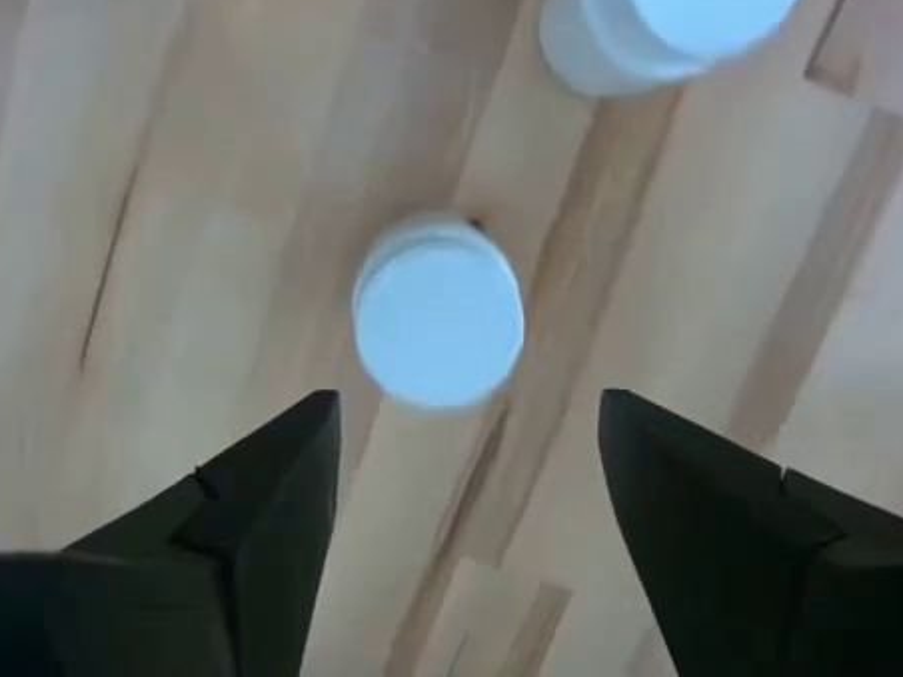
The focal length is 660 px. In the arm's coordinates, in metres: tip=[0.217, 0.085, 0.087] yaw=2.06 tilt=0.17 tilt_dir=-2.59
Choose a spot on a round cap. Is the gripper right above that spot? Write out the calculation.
Round cap: pixel (438, 294)
Where the gripper would land: (475, 381)
Offset right in the image ~ -0.008 m
Offset up in the image ~ 0.019 m
Image right, in the arm's axes = (cos(yaw), sin(yaw)) = (cos(2.06), sin(2.06)) = (-0.470, 0.883)
Image up, in the arm's axes = (-sin(yaw), cos(yaw)) = (-0.883, -0.470)
Move = offset right * image right + offset up * image up = -0.008 * (-0.470, 0.883) + 0.019 * (-0.883, -0.470) = (-0.013, -0.016) m
Goal = tip + move = (0.217, 0.085) + (-0.013, -0.016) = (0.204, 0.069) m
Distance to move = sqrt((-0.013)**2 + (-0.016)**2) = 0.021 m
Lined up (within 0.02 m)? 0.021 >= 0.02, so no
